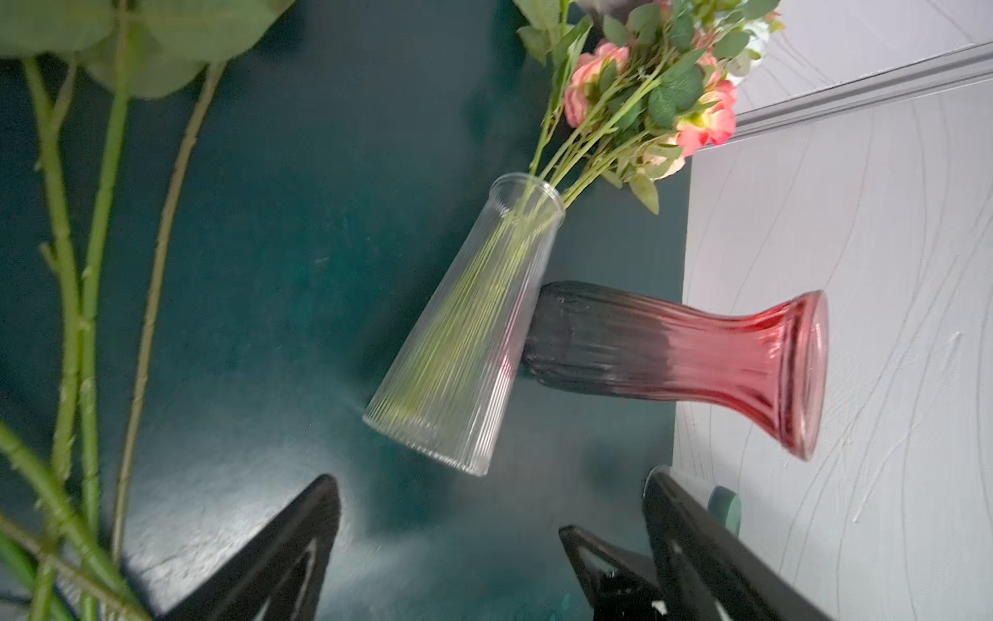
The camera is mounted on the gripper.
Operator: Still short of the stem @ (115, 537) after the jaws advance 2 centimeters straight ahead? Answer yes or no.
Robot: yes
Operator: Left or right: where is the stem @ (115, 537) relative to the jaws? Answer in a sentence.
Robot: To grasp the stem @ (115, 537), the jaws have to slide left.
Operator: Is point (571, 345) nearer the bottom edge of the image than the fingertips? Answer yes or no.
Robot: No.
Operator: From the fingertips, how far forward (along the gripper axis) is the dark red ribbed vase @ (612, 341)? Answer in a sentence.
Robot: In the pointing direction, the distance still to close between the jaws and the dark red ribbed vase @ (612, 341) is 17.4 centimeters.
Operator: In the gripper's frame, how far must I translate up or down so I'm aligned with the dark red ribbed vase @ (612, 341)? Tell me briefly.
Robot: You'd move 6.6 centimeters down.
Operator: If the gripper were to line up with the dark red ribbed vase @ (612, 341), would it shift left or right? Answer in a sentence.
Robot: Relative to the end effector, the dark red ribbed vase @ (612, 341) falls on the right.
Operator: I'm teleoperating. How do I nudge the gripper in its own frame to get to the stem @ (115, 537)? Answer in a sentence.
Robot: The gripper should go 17.8 centimeters left, 8.0 centimeters down and 3.7 centimeters forward.
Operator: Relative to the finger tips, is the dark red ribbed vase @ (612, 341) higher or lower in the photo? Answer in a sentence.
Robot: The dark red ribbed vase @ (612, 341) is higher in the photo.
